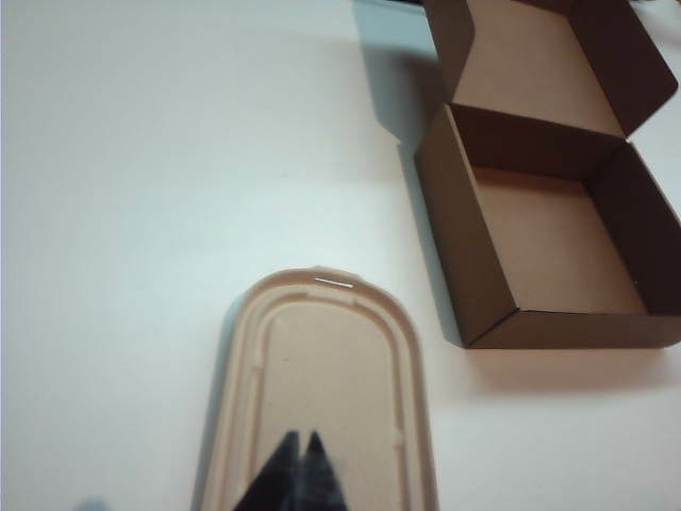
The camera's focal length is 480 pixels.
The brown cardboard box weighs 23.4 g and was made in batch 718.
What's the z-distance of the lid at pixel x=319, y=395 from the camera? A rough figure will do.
Its depth is about 287 mm.
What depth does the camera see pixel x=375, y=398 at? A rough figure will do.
298 mm.
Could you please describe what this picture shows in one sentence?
An open, empty brown cardboard box and a tan, round-ended lid or tray sit on a white surface, with a blurry dark gripper tip at the bottom edge.
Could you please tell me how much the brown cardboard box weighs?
The brown cardboard box weighs 23.4 g.
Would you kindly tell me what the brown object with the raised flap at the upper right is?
It is an open cardboard box.
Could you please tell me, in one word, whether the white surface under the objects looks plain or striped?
Plain
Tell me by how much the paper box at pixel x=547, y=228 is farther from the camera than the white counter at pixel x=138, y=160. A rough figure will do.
Roughly 108 mm.
